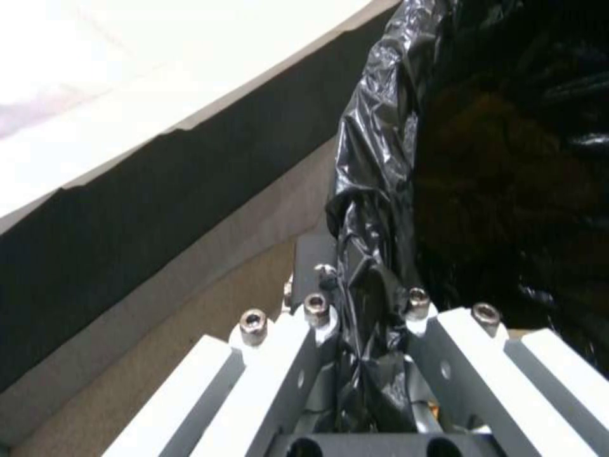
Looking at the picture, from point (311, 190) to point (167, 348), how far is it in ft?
1.037

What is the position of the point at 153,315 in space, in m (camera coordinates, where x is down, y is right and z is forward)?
(0.099, -0.242, 0.504)

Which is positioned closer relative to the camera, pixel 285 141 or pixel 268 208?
pixel 285 141

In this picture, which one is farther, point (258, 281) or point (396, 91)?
point (258, 281)

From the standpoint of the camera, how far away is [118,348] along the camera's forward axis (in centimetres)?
48.3

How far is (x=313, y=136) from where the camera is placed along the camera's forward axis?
0.430 metres

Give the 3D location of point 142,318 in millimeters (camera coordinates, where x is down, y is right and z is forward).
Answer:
(100, -254, 490)

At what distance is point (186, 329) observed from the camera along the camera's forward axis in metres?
0.520

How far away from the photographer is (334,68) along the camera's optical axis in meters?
0.394

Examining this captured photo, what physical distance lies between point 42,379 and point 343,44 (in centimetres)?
51.4

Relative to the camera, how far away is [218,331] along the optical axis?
0.519 m

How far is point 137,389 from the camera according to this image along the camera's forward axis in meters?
0.474

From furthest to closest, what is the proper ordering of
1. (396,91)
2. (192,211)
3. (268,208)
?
1. (268,208)
2. (192,211)
3. (396,91)

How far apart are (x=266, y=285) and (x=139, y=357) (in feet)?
0.713

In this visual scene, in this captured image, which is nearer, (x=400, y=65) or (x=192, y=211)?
(x=400, y=65)

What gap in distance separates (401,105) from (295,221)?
0.482 meters

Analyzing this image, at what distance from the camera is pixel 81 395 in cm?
46.7

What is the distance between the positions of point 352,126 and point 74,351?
19.21 inches

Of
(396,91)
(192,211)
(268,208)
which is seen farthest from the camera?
(268,208)

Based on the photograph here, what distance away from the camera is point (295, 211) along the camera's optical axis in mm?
587

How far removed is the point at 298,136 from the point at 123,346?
366 millimetres

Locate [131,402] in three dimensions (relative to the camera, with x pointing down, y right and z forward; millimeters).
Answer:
(188, -257, 465)

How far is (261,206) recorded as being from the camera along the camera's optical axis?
0.540 meters
